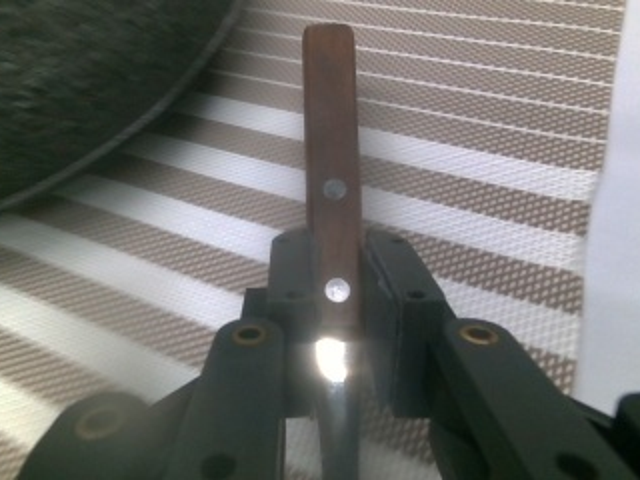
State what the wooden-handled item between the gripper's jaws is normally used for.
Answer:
Eating or preparing food
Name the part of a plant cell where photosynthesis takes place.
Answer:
The chloroplast
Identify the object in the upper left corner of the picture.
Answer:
It is a dark, round object that looks like a plate.
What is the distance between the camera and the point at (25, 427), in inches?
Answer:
about 4.2 in
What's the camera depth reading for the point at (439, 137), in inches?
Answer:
about 5.4 in
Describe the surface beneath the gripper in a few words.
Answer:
A striped, woven placemat
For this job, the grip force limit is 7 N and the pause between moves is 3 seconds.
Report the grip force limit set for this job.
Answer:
7 N
